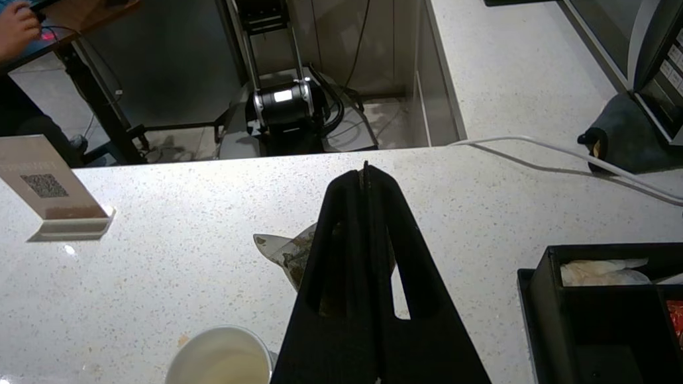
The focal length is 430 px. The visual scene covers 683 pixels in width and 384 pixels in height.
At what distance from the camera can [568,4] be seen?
2.532 ft

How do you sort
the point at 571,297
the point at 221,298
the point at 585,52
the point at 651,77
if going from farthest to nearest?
the point at 585,52 → the point at 651,77 → the point at 221,298 → the point at 571,297

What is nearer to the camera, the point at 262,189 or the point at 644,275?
the point at 644,275

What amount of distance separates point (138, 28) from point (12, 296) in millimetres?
1343

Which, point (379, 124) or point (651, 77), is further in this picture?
point (379, 124)

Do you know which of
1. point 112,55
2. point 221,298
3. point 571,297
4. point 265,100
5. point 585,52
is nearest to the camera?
point 571,297

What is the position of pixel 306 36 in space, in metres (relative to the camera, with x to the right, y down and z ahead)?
(-0.142, -0.619, 1.711)

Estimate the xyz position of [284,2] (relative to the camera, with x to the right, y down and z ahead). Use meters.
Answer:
(-0.176, -0.581, 1.311)

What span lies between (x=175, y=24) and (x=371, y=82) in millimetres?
838

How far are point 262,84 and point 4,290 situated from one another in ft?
3.408

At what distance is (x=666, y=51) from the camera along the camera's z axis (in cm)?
52.0

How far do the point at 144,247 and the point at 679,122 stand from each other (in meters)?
0.668

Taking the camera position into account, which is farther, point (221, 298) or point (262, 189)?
point (262, 189)

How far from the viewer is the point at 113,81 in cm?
147.8

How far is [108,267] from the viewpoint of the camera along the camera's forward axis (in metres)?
0.531

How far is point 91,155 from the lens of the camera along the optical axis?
5.489 ft

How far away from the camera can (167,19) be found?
1.557 metres

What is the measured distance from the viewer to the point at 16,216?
23.85 inches

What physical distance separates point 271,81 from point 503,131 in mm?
982

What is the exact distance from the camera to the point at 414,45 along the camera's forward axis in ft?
4.926

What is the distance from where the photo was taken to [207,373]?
14.64 inches

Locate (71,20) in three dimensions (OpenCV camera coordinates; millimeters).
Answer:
(-741, -470, 1140)

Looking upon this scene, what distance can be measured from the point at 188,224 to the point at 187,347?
0.803ft
